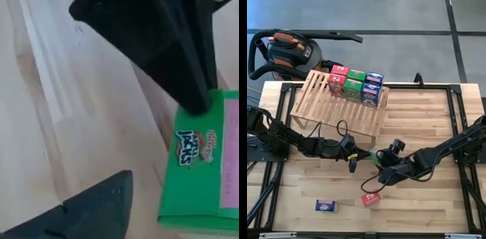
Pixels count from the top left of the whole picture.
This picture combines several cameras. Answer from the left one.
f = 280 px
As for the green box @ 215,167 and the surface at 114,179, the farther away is the green box @ 215,167.
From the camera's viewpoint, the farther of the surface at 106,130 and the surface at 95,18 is the surface at 106,130.
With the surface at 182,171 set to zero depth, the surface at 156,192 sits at 0.113 meters.
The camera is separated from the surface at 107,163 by 0.254 meters.
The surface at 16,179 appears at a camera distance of 0.251 meters.
